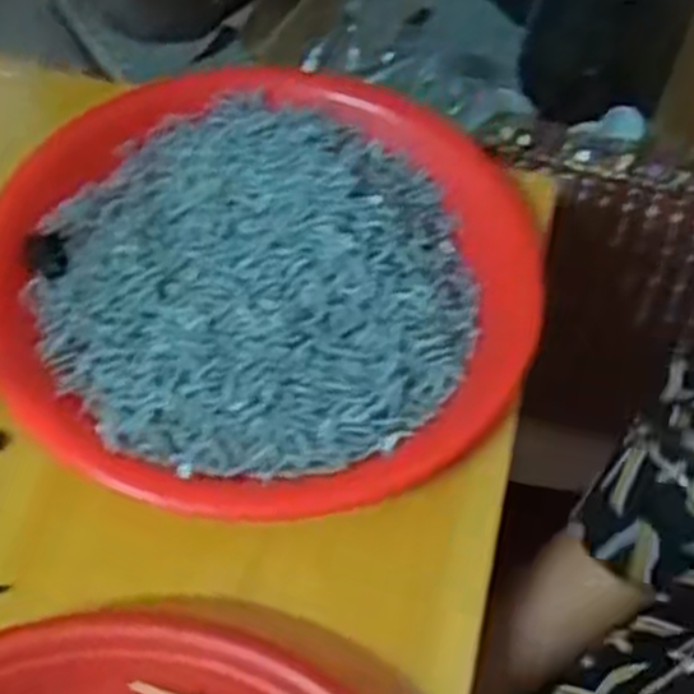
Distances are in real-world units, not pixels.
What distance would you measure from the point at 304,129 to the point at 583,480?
577 millimetres

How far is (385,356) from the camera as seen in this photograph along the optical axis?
397 millimetres

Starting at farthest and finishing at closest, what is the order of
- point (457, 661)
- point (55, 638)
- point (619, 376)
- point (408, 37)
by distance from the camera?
point (408, 37) → point (619, 376) → point (457, 661) → point (55, 638)

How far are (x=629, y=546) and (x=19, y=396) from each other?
0.801ft

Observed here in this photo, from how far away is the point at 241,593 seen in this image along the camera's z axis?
0.36m

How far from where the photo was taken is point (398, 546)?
367 mm

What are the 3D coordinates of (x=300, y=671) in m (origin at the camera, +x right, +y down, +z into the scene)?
(-0.015, 0.102, 0.321)

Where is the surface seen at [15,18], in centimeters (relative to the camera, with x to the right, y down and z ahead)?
(-39.7, -39.4, 118.8)

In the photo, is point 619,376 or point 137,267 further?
point 619,376

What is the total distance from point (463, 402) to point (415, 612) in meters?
0.08

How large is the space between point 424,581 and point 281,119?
21.9 centimetres

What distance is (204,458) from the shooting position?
37.1cm

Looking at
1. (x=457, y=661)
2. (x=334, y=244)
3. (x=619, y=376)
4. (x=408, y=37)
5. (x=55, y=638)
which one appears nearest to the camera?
(x=55, y=638)

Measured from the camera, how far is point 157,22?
1.16 meters

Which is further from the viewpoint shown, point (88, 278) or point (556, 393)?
point (556, 393)

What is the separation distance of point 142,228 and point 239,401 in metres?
0.10

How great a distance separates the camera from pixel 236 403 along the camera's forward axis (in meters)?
0.38

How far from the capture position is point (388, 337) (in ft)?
1.31

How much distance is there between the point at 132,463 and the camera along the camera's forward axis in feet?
1.19

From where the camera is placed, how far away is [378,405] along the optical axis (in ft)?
1.27

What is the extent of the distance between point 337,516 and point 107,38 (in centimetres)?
98.2

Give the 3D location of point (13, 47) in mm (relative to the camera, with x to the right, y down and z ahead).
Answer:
(-411, -369, 1221)

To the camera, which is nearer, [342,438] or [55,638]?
[55,638]
